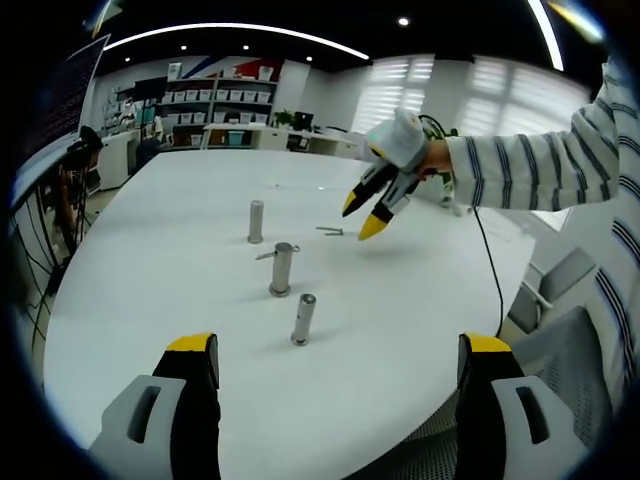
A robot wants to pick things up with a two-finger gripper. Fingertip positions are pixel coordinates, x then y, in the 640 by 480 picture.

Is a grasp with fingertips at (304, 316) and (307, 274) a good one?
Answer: No

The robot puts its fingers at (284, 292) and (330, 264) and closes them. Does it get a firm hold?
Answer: No

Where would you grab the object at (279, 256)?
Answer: [[249, 284], [300, 258]]

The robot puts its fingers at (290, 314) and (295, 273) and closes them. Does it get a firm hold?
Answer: No

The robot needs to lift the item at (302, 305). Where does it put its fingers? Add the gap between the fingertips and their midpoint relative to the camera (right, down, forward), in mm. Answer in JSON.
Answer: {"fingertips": [[284, 308], [321, 334]], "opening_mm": 42, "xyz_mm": [-29, 70, 181]}

